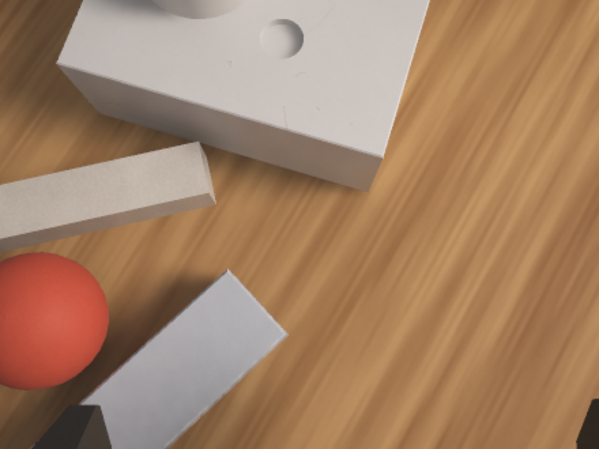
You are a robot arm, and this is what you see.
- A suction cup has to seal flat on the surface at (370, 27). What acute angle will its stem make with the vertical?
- 0 degrees
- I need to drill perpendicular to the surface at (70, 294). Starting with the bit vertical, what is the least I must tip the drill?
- 52 degrees
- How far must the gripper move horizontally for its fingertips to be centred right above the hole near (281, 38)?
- 11 centimeters
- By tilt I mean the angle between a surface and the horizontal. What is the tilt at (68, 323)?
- 50 degrees
